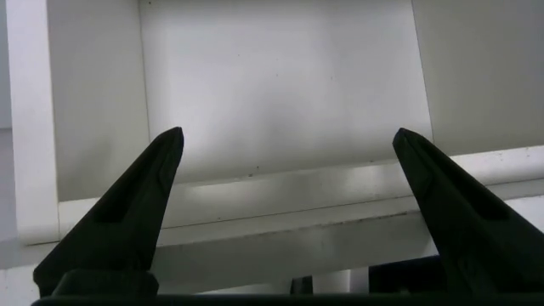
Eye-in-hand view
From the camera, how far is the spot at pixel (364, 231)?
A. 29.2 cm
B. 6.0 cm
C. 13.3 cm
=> C.
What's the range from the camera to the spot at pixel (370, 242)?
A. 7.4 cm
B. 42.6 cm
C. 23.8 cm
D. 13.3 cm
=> D.
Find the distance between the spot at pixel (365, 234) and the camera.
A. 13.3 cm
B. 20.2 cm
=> A.
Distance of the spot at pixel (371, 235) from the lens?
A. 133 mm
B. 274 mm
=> A.
